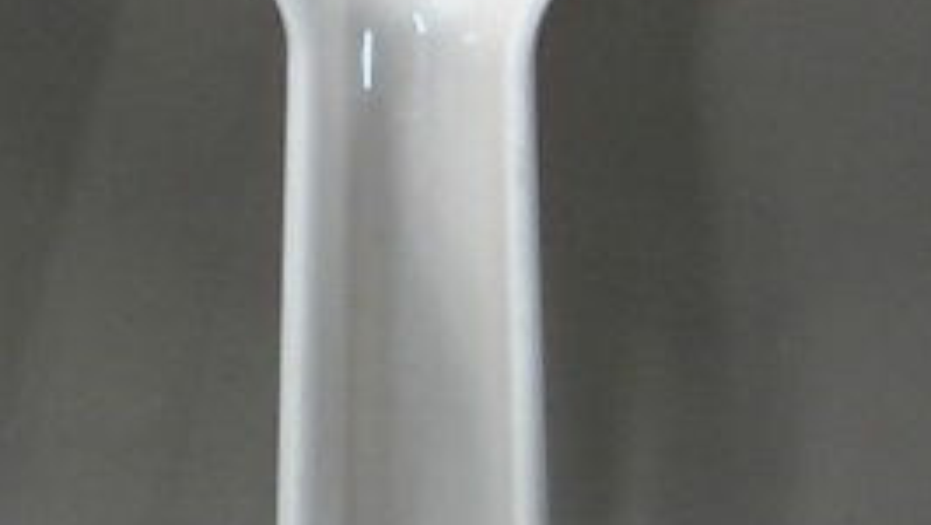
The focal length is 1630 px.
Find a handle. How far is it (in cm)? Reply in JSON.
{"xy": [414, 264], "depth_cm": 17.7}
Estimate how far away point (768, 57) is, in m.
0.254
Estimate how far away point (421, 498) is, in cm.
17.4
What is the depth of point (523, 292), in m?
0.173
